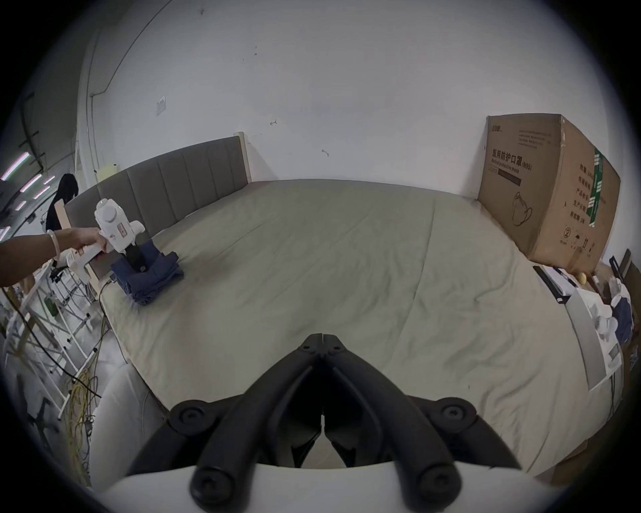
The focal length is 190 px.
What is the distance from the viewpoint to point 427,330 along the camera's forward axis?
0.847ft

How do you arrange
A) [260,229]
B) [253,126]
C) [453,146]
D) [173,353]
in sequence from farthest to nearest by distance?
[253,126]
[453,146]
[260,229]
[173,353]

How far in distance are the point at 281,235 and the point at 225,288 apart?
23.2 cm

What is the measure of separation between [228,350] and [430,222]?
2.125 feet

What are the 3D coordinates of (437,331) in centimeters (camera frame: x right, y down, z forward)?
(18.9, 12.1, 25.4)

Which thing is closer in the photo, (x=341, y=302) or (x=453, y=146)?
(x=341, y=302)

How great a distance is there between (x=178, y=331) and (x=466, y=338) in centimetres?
50.9

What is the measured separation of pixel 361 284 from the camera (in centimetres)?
35.6

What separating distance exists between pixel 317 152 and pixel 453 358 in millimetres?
1139

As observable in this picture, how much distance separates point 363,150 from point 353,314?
943 millimetres

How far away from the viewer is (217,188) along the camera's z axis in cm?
98.1

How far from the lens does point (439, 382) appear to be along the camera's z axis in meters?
0.19

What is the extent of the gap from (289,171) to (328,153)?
0.954ft

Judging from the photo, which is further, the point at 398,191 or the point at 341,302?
the point at 398,191

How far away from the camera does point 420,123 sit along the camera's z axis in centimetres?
72.7

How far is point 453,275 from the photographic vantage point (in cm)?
35.2

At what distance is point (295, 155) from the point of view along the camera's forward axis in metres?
1.07

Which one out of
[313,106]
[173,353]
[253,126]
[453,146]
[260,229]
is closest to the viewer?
[173,353]

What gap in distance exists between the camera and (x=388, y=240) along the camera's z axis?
1.573 ft

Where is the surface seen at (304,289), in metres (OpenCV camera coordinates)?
(-0.029, 0.062, 0.357)

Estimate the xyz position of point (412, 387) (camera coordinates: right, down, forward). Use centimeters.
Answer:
(12.0, 17.1, 19.1)

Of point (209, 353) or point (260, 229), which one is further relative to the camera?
point (260, 229)

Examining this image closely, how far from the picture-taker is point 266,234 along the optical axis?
21.42 inches
